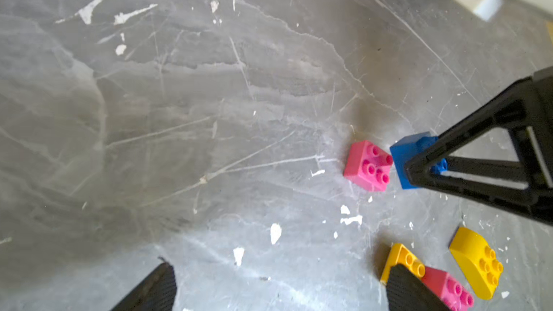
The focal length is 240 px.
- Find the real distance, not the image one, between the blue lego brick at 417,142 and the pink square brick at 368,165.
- Around 1.6 inches
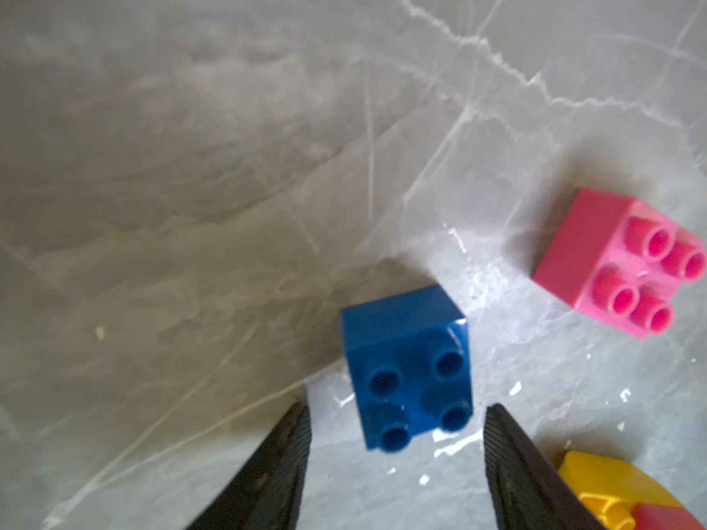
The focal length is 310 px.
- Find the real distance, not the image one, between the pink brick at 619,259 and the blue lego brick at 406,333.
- Around 2.5 inches
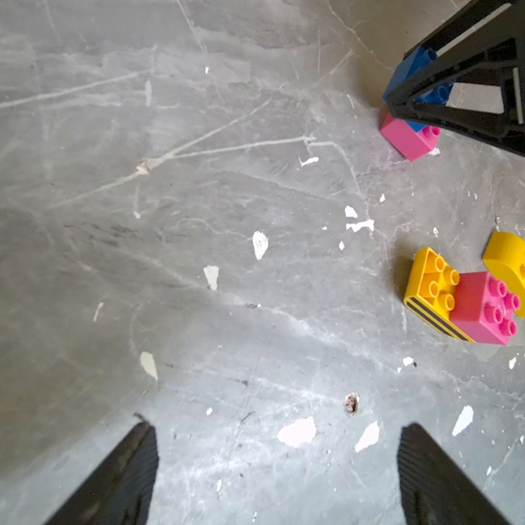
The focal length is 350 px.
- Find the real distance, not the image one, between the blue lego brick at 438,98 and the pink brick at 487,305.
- Around 4.5 inches
